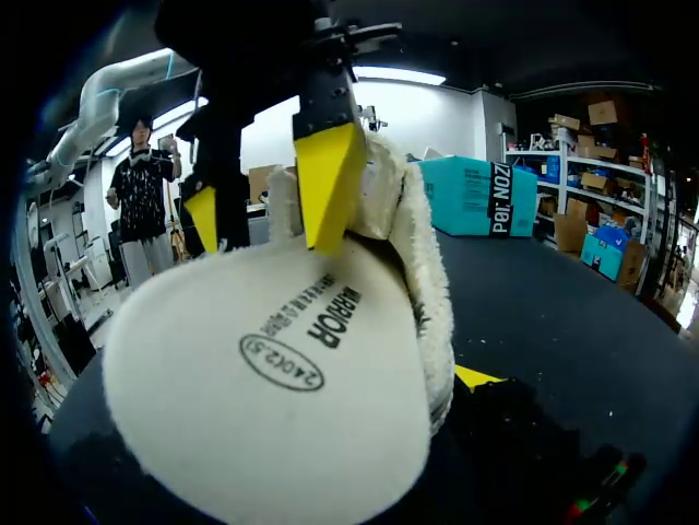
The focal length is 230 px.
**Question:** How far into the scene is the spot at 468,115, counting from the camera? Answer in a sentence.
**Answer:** It's about 2.91 meters away.

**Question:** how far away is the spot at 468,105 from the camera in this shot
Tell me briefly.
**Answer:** Somewhere near 2.82 meters.

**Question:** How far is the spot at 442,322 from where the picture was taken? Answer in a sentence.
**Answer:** The spot at 442,322 sits about 0.08 meters away.

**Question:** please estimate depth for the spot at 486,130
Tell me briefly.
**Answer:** 2.84 meters or so.

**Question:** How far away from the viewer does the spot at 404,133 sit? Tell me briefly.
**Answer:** Looks like 2.96 meters.

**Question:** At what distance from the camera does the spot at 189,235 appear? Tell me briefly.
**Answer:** Around 1.80 meters.

